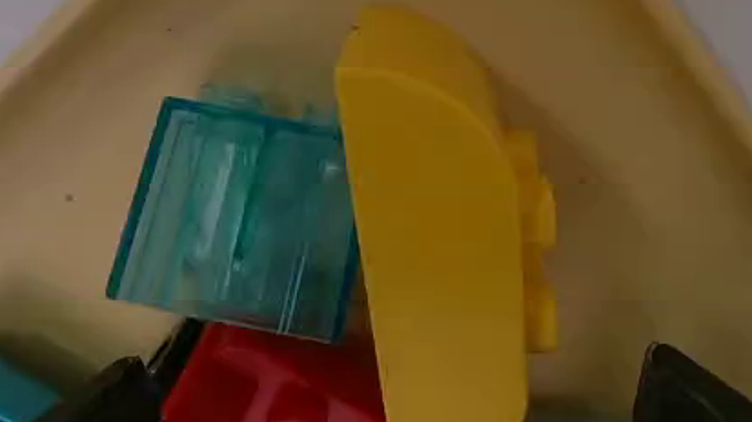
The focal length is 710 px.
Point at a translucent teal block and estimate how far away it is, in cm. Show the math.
Location: (239, 230)
Endpoints: (222, 321), (267, 115)
Size in pixels = sqrt((267 - 222)^2 + (321 - 115)^2) = 211 px
Actual size: about 3.0 cm
Distance = focal length * actual size / size in pixels = 710 * 3.0 / 211 = 10.1 cm
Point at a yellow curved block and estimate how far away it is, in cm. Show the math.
Location: (450, 190)
Endpoints: (362, 255), (553, 226)
Size in pixels = sqrt((553 - 362)^2 + (255 - 226)^2) = 193 px
Actual size: about 2.5 cm
Distance = focal length * actual size / size in pixels = 710 * 2.5 / 193 = 9.2 cm
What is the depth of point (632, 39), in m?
0.11
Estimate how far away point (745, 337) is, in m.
0.13
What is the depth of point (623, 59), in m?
0.11
